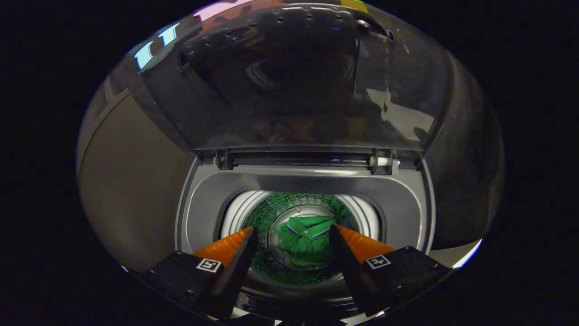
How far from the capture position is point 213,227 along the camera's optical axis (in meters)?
0.222

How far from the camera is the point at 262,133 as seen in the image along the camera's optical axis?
0.179m

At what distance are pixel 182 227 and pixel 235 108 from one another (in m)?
0.233

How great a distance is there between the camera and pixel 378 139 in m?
0.157

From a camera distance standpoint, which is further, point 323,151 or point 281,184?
point 281,184

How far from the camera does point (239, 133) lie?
0.601ft

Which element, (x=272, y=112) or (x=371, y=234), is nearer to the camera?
(x=272, y=112)

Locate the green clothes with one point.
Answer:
[304,240]

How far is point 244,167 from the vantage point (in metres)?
0.216

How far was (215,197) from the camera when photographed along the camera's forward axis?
22.9 cm

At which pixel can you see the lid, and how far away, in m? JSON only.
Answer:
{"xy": [289, 81], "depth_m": 0.116}

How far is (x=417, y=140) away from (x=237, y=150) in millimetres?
260

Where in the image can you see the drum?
[239,210]

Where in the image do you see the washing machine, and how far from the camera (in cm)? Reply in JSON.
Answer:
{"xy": [407, 199], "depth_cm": 15.1}

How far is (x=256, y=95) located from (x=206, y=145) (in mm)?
138

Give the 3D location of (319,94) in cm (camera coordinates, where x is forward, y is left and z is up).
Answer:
(12.5, -2.5, 8.2)

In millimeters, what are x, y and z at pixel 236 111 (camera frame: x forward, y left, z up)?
(152, 66, 78)

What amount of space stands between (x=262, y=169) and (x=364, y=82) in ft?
0.586

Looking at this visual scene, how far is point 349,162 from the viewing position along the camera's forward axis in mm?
191

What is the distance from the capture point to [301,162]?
20.4 centimetres

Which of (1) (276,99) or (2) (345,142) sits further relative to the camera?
(2) (345,142)
